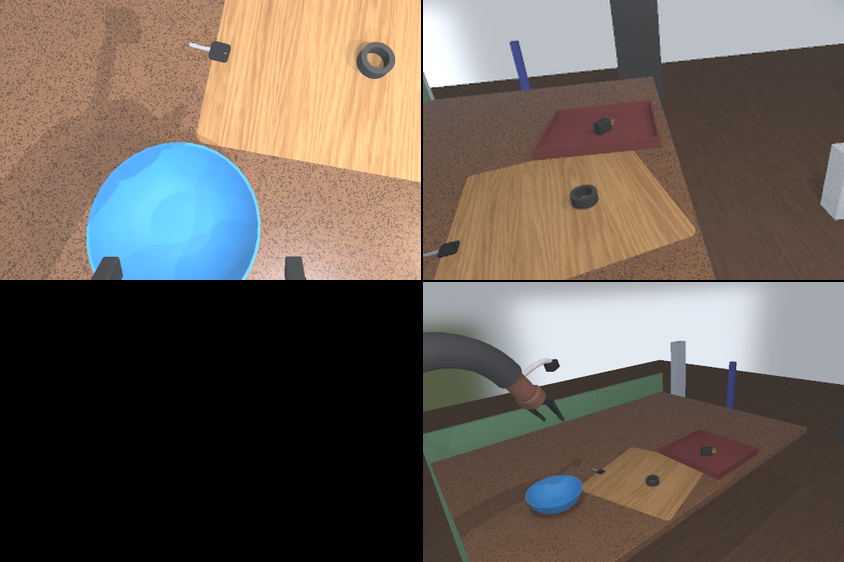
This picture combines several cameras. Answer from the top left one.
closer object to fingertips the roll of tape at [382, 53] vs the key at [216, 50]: The key.
